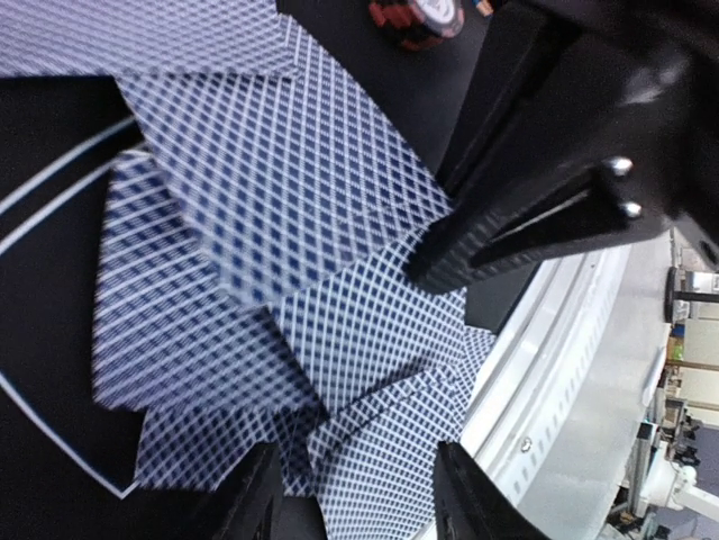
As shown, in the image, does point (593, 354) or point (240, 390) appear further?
point (593, 354)

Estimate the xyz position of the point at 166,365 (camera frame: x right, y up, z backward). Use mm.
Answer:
(-46, -24, -83)

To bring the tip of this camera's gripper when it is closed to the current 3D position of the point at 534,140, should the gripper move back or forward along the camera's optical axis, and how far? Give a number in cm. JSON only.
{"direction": "back", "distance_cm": 2.4}

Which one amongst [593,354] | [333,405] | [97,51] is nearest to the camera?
[97,51]

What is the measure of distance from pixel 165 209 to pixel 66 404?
0.06 meters

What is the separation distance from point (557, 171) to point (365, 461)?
0.10 metres

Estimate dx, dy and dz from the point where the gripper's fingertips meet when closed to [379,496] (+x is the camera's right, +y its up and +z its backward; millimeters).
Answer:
(8, -33, -29)

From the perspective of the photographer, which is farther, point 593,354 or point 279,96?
point 593,354

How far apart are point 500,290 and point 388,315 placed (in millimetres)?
90

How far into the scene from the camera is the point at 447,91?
15.2cm

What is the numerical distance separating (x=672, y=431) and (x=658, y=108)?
3.65m

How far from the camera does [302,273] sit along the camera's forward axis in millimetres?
80

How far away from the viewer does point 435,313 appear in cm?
12.4

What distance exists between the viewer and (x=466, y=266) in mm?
103

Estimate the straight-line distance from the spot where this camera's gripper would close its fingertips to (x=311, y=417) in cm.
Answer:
2.0

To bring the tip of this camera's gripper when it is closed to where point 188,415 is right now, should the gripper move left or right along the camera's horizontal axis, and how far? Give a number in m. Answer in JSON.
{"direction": "left", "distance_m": 0.044}

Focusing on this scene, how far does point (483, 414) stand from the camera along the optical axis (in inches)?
6.90

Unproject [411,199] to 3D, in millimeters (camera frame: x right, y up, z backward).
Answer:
(13, 16, -91)

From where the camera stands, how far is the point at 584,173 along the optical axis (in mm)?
89

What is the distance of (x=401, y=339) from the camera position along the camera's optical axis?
0.386 ft

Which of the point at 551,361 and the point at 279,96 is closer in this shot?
the point at 279,96

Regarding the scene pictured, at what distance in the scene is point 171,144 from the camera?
0.08 metres

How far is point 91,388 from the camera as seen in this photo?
77mm

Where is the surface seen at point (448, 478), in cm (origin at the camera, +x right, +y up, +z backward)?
(2.1, -4.8, -7.6)

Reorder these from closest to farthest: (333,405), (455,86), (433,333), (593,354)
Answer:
(333,405) → (433,333) → (455,86) → (593,354)

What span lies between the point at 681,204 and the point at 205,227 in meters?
0.12

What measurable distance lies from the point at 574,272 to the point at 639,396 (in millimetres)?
397
